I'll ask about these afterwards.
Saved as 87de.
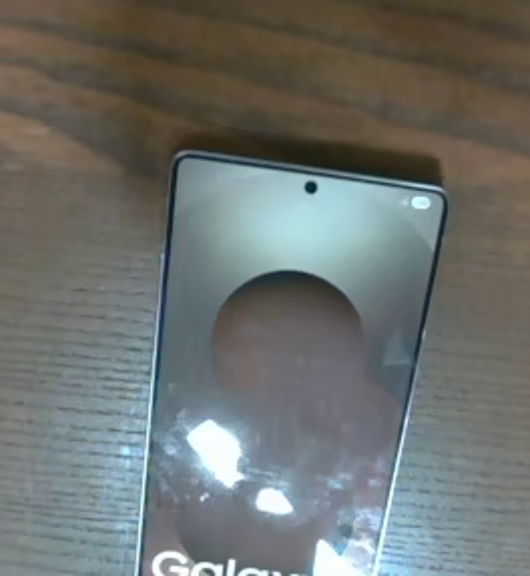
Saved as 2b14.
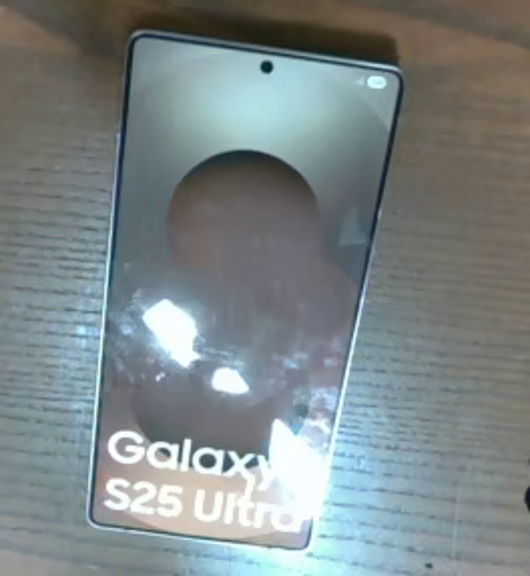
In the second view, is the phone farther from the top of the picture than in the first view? No.
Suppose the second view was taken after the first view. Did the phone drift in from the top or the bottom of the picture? The bottom.
